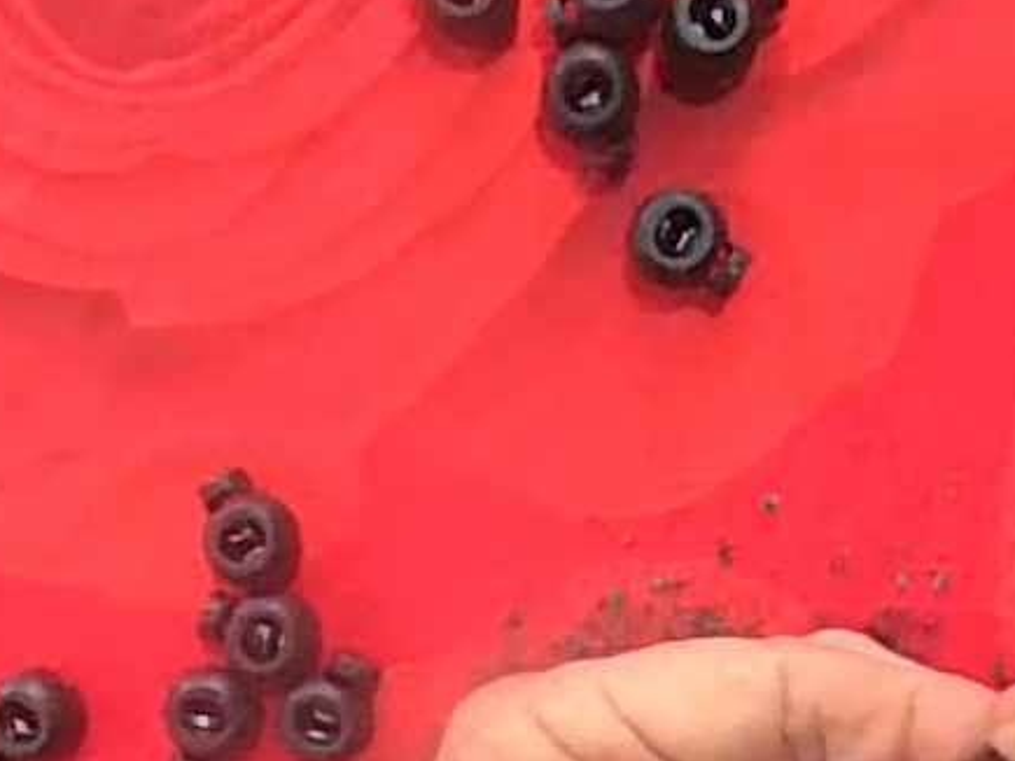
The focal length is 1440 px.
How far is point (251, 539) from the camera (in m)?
0.24
